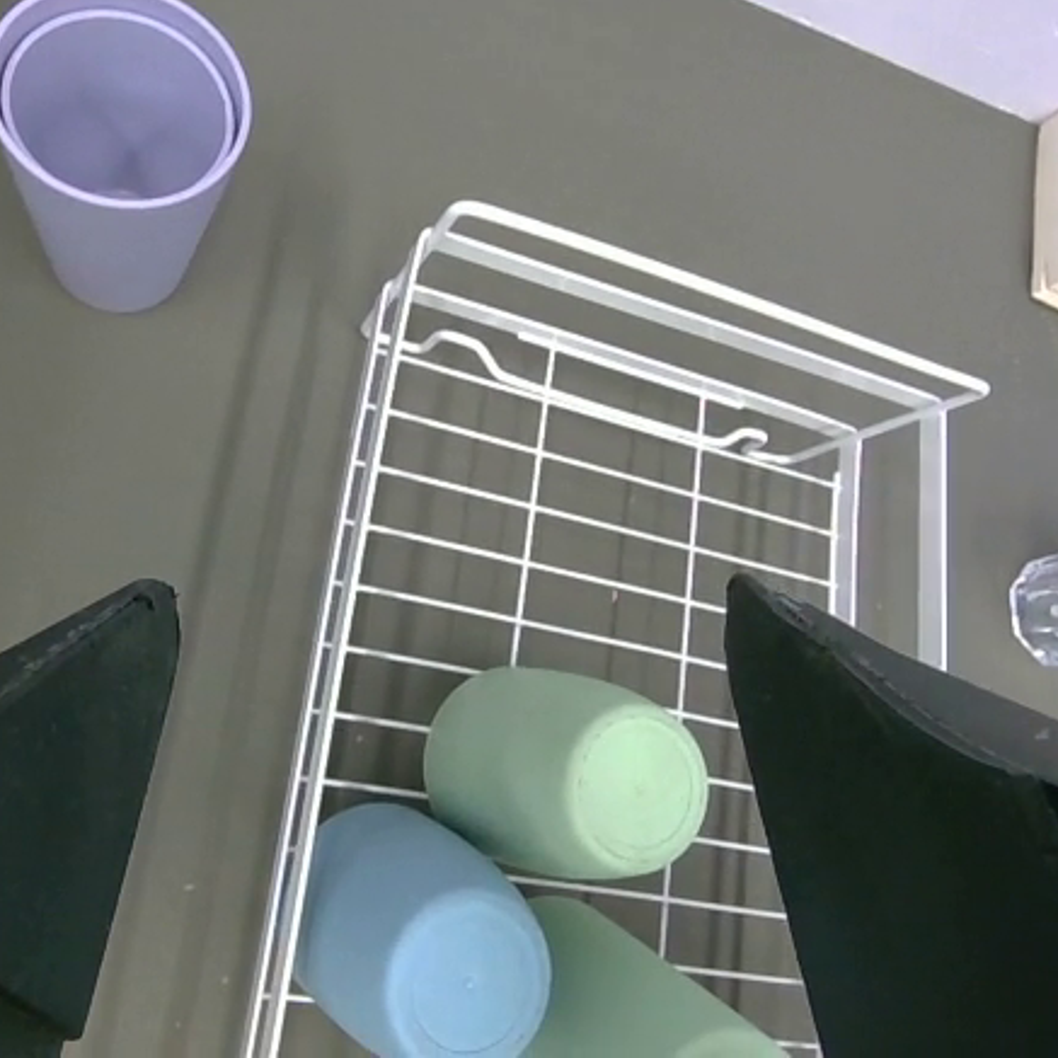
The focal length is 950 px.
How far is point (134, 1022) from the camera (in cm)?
37.1
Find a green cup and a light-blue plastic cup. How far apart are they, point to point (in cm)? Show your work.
Green cup: at (555, 768), depth ≈ 29.9 cm
Light-blue plastic cup: at (420, 955), depth ≈ 26.7 cm
Difference in the image plane ≈ 6.1 cm
Depth difference = 29.9 − 26.7 = 3.2 cm
Distance = √(difference in the image plane² + depth difference²) = √(6.1² + 3.2²) = 6.9 cm
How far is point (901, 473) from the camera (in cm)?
55.8
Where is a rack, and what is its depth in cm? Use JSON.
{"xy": [599, 429], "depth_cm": 49.8}
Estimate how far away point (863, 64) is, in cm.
62.4
